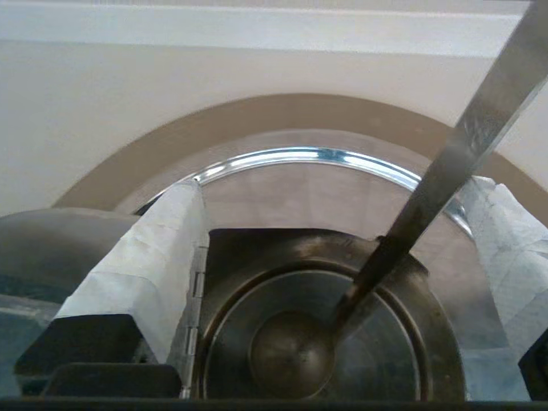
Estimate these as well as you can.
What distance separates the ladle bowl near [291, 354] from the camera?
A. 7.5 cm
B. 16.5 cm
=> B. 16.5 cm
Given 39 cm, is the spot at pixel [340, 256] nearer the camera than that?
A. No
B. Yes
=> B. Yes
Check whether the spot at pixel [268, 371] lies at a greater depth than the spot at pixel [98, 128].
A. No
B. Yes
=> A. No
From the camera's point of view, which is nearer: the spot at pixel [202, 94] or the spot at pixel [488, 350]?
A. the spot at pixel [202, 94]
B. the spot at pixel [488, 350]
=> B. the spot at pixel [488, 350]
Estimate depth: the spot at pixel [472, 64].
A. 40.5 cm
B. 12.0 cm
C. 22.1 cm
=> C. 22.1 cm
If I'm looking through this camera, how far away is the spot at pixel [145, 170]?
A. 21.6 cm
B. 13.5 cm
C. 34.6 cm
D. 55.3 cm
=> A. 21.6 cm
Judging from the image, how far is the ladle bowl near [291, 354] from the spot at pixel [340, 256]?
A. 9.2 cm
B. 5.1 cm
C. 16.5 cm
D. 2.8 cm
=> B. 5.1 cm
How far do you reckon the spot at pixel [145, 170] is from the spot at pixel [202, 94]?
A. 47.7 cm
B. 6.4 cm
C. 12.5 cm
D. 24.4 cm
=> B. 6.4 cm
